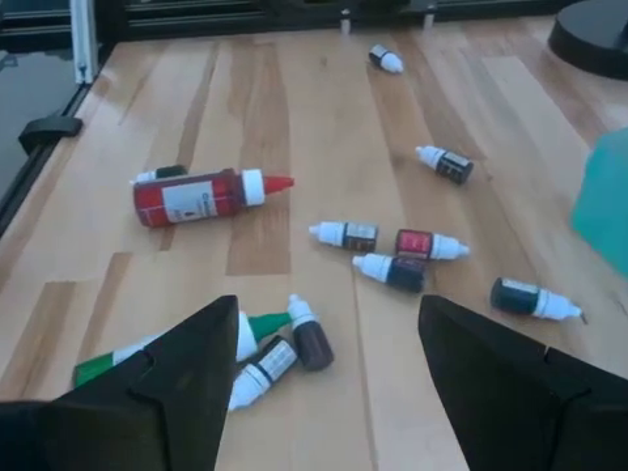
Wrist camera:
If the red bottle at (185, 198) is going to bump into the dark food coloring bottle at (397, 270) by moving sideways, it has to move which way in the picture, left or right? -> right
After a 90-degree clockwise rotation of the image, is the red bottle at (185, 198) positioned above or below the dark food coloring bottle at (397, 270)? -> above
